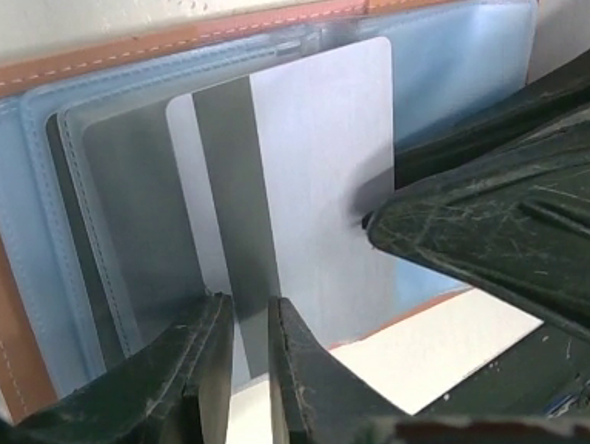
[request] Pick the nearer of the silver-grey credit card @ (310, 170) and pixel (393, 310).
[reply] The silver-grey credit card @ (310, 170).
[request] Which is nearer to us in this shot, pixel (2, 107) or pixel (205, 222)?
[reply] Pixel (2, 107).
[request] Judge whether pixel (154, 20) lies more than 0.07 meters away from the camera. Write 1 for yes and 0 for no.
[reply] 1
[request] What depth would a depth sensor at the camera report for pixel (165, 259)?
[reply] 0.141 meters.
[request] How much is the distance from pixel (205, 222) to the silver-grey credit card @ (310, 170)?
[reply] 0.029 meters.
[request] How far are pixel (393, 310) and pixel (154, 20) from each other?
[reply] 0.117 meters.
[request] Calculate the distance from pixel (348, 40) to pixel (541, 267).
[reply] 0.070 meters.
